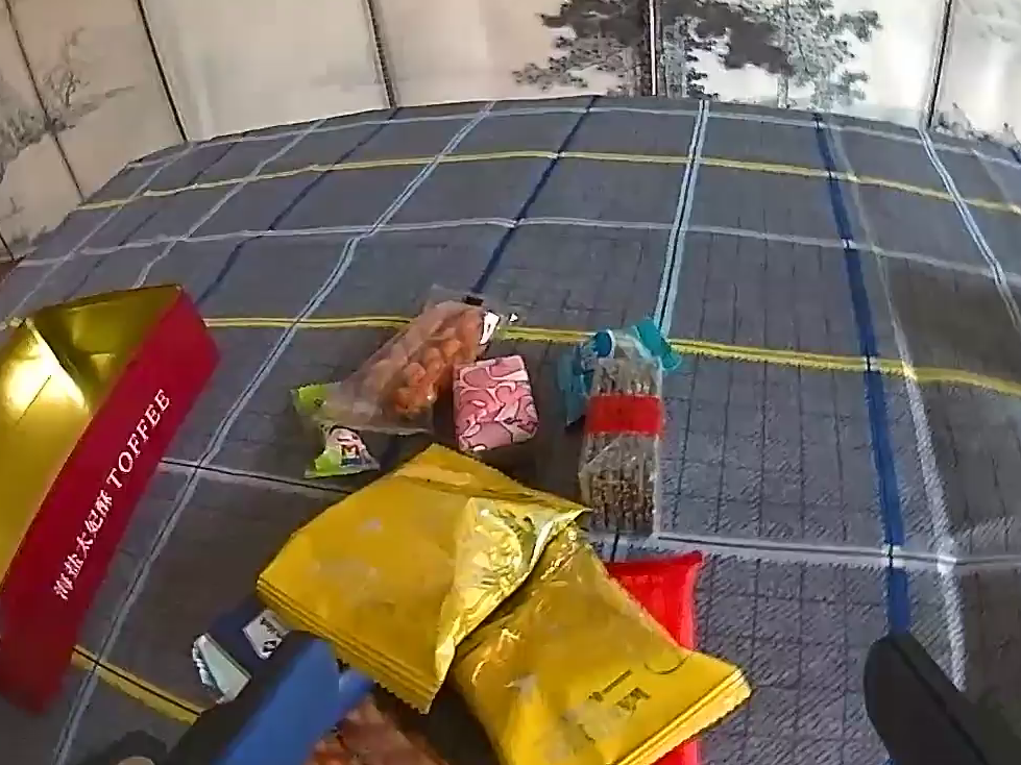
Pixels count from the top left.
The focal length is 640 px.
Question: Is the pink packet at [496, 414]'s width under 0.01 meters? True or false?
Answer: false

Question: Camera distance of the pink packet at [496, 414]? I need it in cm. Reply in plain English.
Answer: Measured from the camera, the pink packet at [496, 414] is 25.0 centimeters away.

